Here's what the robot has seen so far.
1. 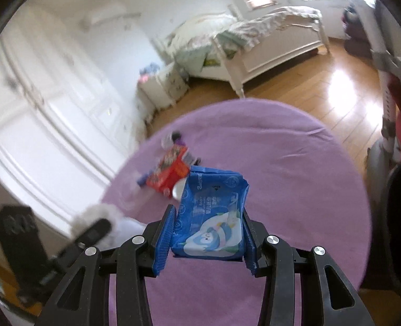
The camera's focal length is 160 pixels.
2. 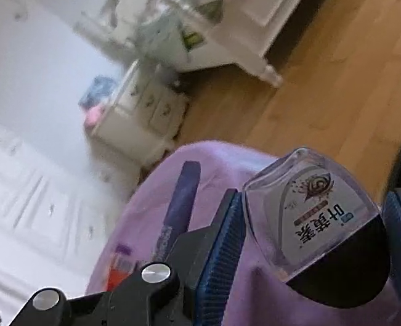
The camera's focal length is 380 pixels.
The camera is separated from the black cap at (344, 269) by 11.0 cm.
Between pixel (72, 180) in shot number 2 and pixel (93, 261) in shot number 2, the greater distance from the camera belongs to pixel (72, 180) in shot number 2.
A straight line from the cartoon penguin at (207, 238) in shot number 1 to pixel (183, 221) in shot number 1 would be 2.2 cm long.
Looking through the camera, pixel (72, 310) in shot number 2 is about 8.3 cm away.
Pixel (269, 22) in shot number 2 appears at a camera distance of 178.7 cm.
